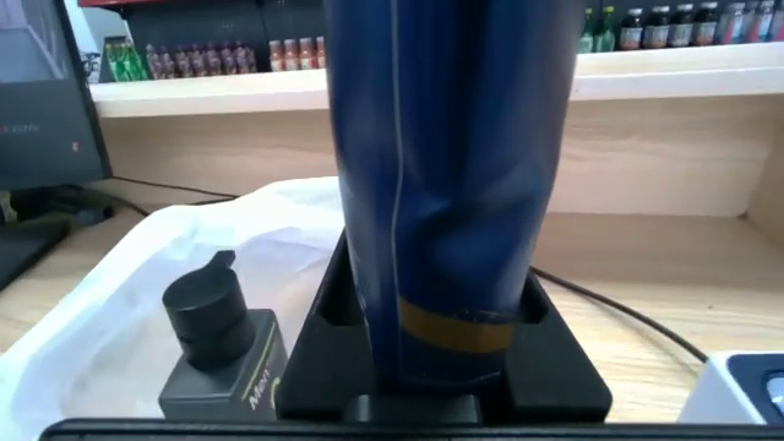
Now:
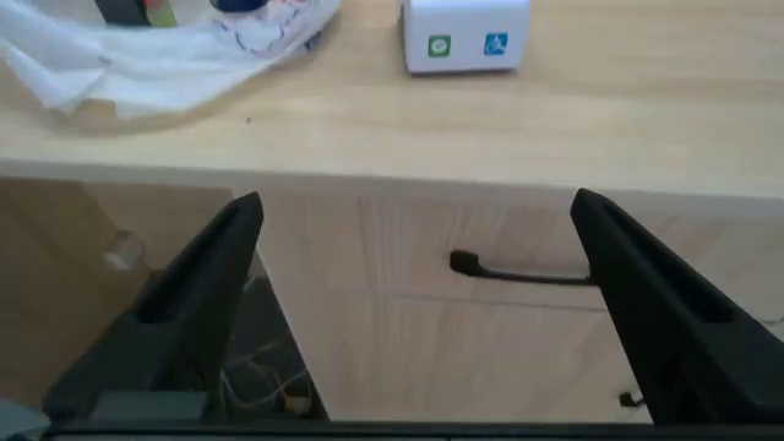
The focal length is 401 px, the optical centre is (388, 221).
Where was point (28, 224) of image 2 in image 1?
out of view
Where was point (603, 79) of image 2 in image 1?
out of view
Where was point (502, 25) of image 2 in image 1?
out of view
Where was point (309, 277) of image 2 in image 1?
out of view
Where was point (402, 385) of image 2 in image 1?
out of view
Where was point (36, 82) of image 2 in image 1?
out of view
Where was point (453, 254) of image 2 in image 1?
out of view
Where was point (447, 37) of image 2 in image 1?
out of view
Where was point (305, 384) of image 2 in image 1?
out of view
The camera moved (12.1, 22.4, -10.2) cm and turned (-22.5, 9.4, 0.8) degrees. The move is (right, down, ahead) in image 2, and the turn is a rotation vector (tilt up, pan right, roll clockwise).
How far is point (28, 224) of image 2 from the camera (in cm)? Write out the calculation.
Match in image 1: out of view, so can't triangulate
Depth by eye: about 94.1 cm
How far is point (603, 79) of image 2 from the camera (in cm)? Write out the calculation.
Match in image 1: out of view, so can't triangulate
Depth by eye: about 33.6 cm
